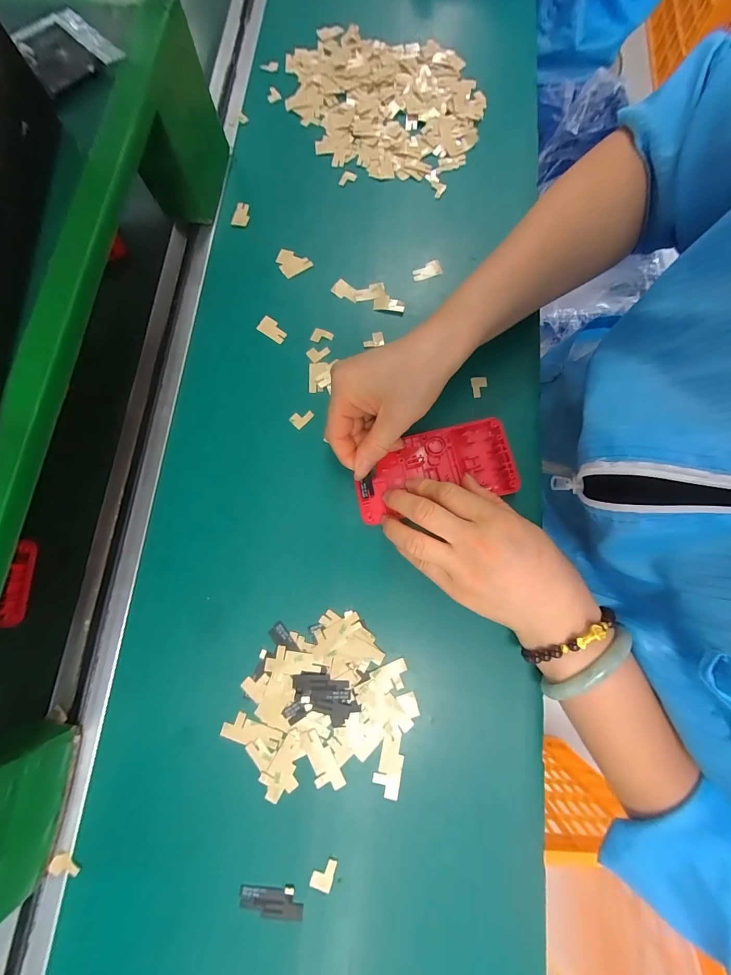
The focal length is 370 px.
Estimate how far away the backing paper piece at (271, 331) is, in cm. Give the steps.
Opposite edges: (260, 321), (285, 339)
Actual span: about 2.7 cm
Apparent span = sqrt((285 - 260)^2 + (339 - 321)^2) = 31 px
Distance from the camera = focal length * actual span / apparent span = 370 * 2.7 / 31 = 32.2 cm
